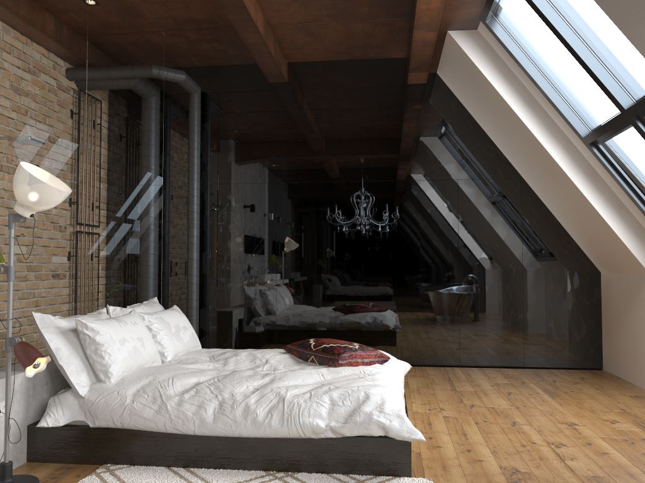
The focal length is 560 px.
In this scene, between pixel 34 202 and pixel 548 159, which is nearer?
pixel 34 202

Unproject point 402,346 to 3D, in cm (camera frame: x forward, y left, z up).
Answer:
(601, -86, -113)

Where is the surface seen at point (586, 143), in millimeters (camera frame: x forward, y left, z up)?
(4579, -2166, 808)

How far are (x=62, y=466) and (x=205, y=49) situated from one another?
14.3 ft

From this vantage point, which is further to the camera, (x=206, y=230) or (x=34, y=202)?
(x=206, y=230)

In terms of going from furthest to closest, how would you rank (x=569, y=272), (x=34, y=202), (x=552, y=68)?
(x=569, y=272) → (x=552, y=68) → (x=34, y=202)

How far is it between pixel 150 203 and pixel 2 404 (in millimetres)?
2596

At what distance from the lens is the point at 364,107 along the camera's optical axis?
6166 millimetres

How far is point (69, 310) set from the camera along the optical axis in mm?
3847

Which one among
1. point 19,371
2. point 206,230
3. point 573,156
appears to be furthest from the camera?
point 206,230

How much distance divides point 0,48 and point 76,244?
1355mm

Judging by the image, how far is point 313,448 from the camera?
2878mm

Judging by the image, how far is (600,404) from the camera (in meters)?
4.33

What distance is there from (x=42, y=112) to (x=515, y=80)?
12.4 ft

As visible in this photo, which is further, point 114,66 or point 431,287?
point 431,287

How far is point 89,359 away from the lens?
320cm

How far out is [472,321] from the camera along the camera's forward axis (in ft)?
19.5

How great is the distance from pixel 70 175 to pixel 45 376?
140cm

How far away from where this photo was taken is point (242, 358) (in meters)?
4.06

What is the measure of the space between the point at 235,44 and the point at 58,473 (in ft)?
14.3

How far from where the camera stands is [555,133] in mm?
4863

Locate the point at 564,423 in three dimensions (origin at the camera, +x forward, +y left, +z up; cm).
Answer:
(379, -164, -124)

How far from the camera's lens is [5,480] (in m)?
2.65
